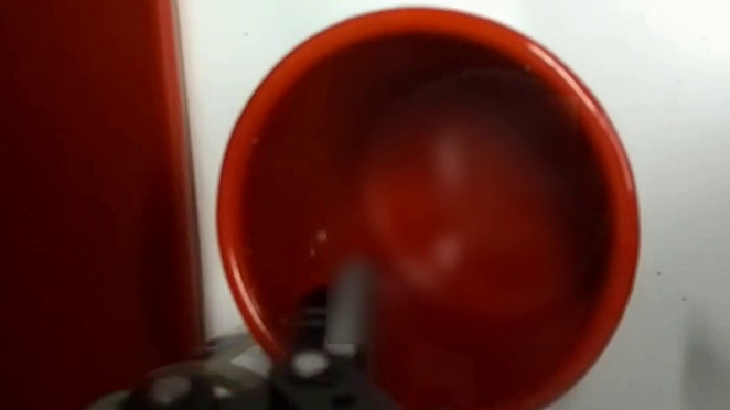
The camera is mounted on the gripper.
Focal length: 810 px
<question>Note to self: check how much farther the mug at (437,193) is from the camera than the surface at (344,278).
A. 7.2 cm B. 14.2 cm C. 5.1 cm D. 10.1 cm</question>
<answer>A.</answer>
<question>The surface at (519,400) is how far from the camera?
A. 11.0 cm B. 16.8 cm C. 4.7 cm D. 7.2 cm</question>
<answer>B.</answer>
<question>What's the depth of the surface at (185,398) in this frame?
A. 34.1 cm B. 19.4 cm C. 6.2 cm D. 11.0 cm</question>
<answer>D.</answer>
